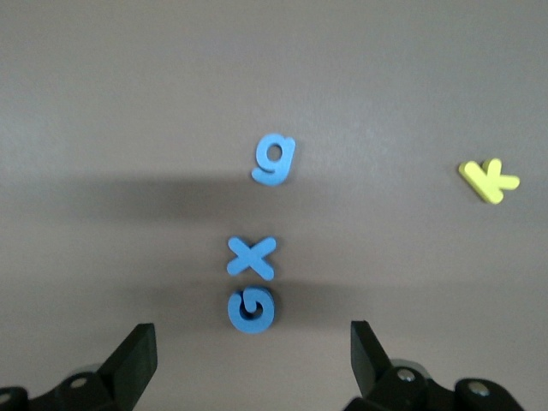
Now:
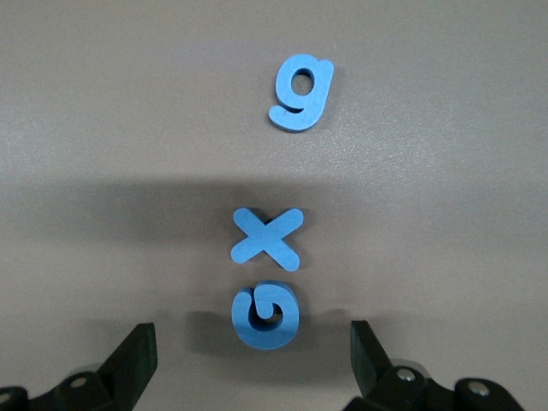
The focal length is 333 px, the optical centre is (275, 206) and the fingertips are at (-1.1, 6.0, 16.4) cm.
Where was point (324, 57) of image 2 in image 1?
[289, 136]
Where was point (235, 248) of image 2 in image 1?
[229, 265]
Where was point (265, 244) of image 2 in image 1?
[250, 262]
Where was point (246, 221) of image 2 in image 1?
[236, 246]
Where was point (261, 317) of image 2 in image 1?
[248, 311]
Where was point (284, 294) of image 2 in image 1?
[264, 296]
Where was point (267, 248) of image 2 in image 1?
[252, 265]
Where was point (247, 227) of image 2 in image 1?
[238, 250]
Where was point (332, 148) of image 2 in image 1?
[295, 196]
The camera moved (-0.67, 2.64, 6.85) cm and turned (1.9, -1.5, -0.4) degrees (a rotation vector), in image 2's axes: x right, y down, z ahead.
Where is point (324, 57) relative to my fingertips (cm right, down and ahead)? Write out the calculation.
Same point in image 1: (289, 136)
Lens distortion: small
Corrected for the turn = (289, 136) rotated by (-1.9, 1.5, 0.4) degrees = (298, 147)
Shift in y = 147 - 57 = 90 px
Pixels from centre = 147 - 206 = -59 px
Depth = (focal length * move down - pixels from centre * move ahead) / shift = (333 * 2.64 - (-59) * 6.85) / 90 = (879.12 - (-404.15)) / 90 = 1283.27 / 90 = 14.3 cm
Right of the camera = (x - centre x) * depth / focal length = (324 - 275) * 14.3 / 333 = 2.1 cm
Down from the camera = (y - centre y) * depth / focal length = (57 - 206) * 14.3 / 333 = -6.4 cm
From the fingertips = (right, down, depth) - fingertips = (2.1, -6.4, 14.3) - (-1.1, 6.0, 16.4) = (3.2, -12.4, -2.1) cm
If I closed now, would that point be between the fingertips? no
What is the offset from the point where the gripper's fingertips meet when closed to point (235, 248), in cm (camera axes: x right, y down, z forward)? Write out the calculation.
Same point in image 1: (229, 265)
Lens distortion: small
Corrected for the turn = (229, 265) rotated by (-1.9, 1.5, 0.4) degrees = (237, 276)
Shift in y = 276 - 248 = 28 px
Pixels from centre = 276 - 206 = 70 px
Depth = (focal length * move down - pixels from centre * move ahead) / shift = (333 * 2.64 - 70 * 6.85) / 28 = (879.12 - 479.5) / 28 = 399.62 / 28 = 14.3 cm
Right of the camera = (x - centre x) * depth / focal length = (235 - 275) * 14.3 / 333 = -1.7 cm
Down from the camera = (y - centre y) * depth / focal length = (248 - 206) * 14.3 / 333 = 1.8 cm
From the fingertips = (right, down, depth) - fingertips = (-1.7, 1.8, 14.3) - (-1.1, 6.0, 16.4) = (-0.6, -4.2, -2.1) cm
If I closed now, would that point be between the fingertips? no
